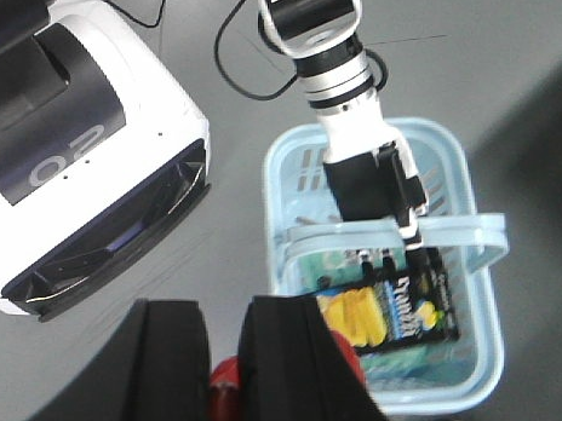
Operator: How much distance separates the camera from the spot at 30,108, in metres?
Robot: Looking through the camera, the spot at 30,108 is about 0.761 m away.
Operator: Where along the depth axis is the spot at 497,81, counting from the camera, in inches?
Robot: In camera coordinates, the spot at 497,81 has a depth of 52.9 in.
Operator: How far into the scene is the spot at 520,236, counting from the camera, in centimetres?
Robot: The spot at 520,236 is at a depth of 125.8 cm.
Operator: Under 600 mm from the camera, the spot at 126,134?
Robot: No
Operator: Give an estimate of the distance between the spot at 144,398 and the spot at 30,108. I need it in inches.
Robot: Between the spot at 144,398 and the spot at 30,108, the distance is 29.9 in.
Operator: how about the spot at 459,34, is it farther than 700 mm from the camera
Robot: Yes
